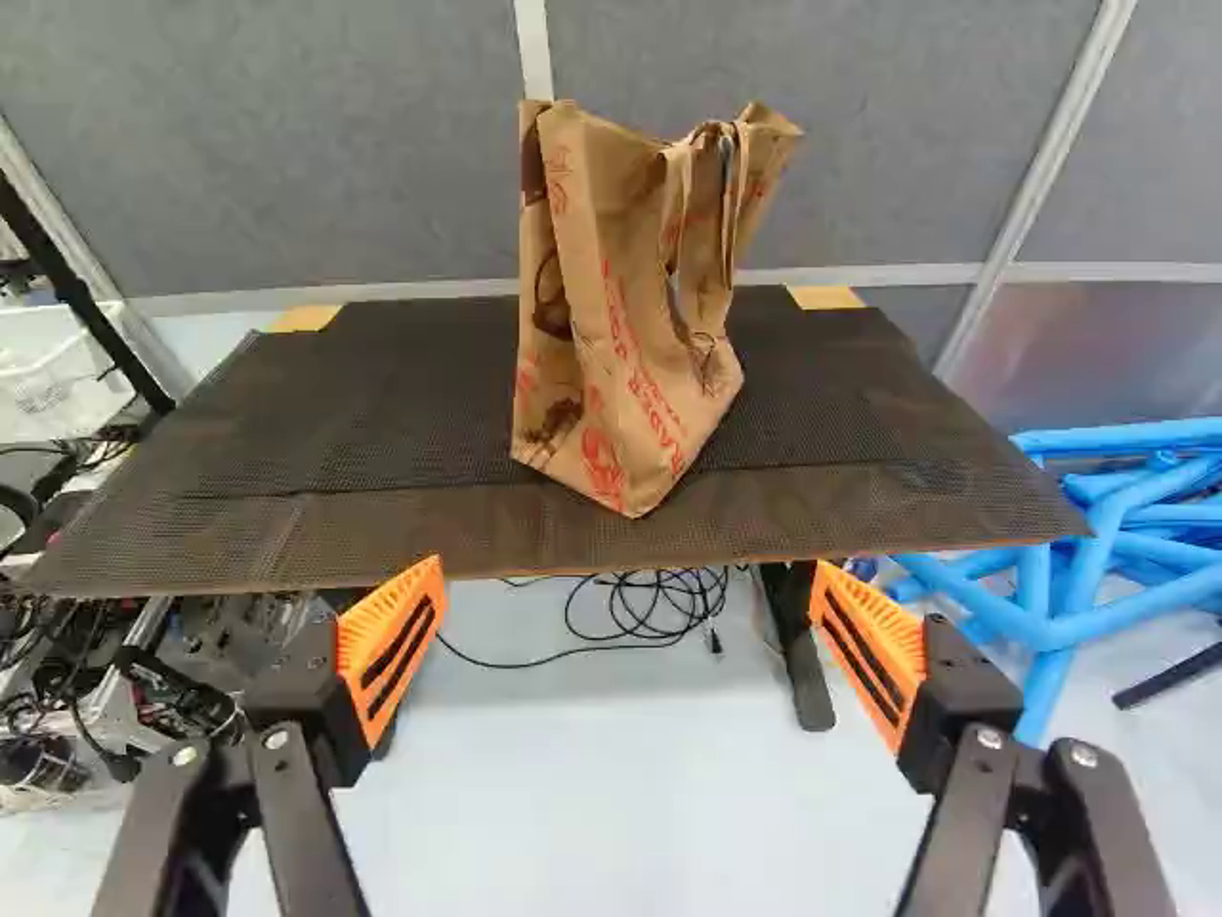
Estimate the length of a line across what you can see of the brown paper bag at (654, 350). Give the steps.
Actual size ≈ 30.3 cm
Edge pixels: (651, 507), (660, 142)
Size in pixels = √((660 - 651)² + (507 - 142)²) = 365 px
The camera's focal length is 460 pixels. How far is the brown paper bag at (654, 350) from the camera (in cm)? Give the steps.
Depth = focal length · actual size / size in pixels = 460 · 30.3 / 365 = 38.2 cm
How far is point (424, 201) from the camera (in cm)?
78.7
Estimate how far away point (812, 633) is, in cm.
103.8
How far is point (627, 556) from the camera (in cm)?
44.7
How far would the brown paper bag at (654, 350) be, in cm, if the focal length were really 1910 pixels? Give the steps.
Depth = focal length · actual size / size in pixels = 1910 · 30.3 / 365 = 158.6 cm
